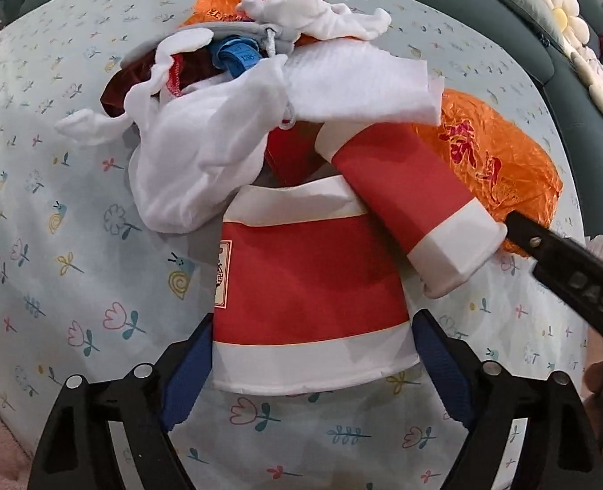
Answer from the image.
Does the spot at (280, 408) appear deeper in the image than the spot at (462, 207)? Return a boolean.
True
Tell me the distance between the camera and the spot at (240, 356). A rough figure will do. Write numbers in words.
One hundred millimetres.
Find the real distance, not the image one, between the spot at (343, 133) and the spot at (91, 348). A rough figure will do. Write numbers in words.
One hundred sixty-seven millimetres.
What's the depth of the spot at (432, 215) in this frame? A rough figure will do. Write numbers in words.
Eighty-five millimetres.
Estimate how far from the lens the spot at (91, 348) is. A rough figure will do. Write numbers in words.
One hundred seven millimetres.
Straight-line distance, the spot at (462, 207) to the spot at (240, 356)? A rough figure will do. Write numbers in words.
One hundred millimetres.
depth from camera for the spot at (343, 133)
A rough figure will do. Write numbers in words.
One hundred seven millimetres.
